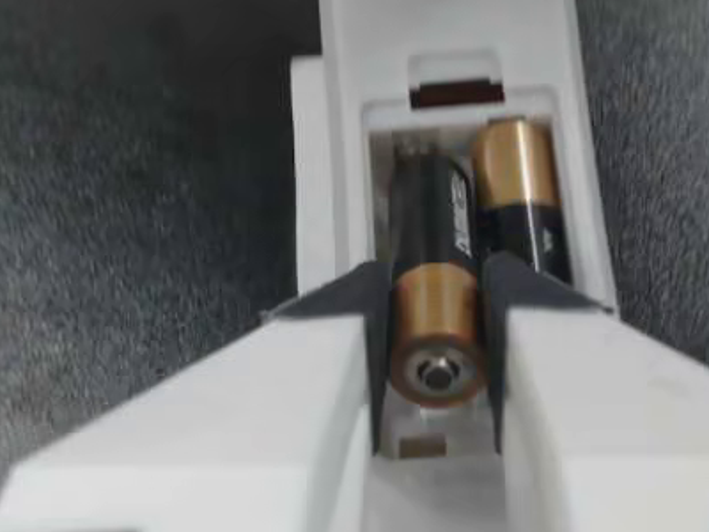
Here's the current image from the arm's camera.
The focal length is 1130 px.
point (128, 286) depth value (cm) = 20.7
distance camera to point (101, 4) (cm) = 23.7
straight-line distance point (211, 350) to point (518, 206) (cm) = 6.0
